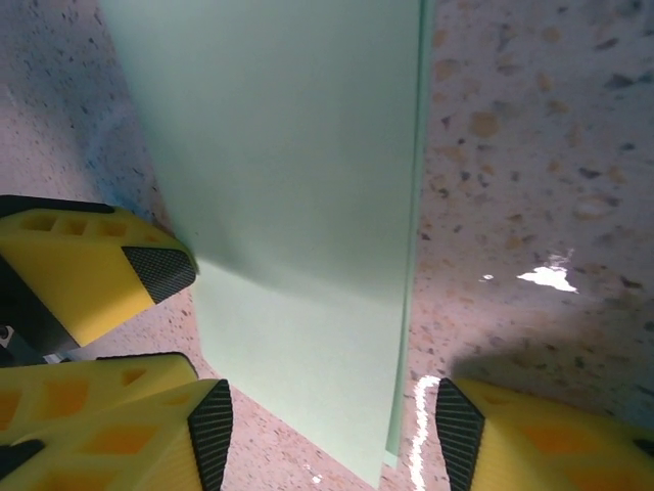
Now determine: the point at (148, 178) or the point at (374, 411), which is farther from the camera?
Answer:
point at (148, 178)
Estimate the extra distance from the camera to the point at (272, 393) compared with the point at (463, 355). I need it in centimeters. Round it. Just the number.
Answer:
7
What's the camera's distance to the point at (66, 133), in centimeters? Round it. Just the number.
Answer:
17
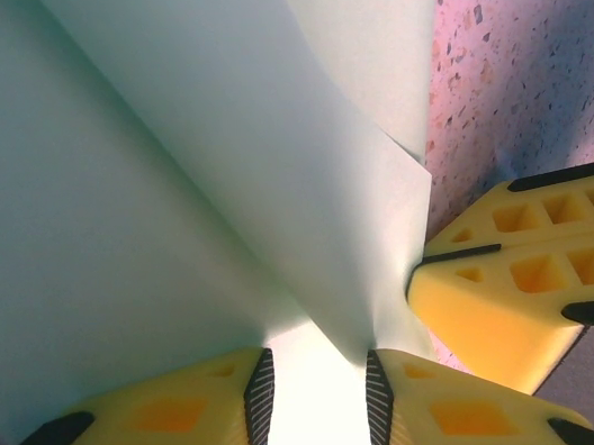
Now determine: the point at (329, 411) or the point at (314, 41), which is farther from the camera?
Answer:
point at (329, 411)
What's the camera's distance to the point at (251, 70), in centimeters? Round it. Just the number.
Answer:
6
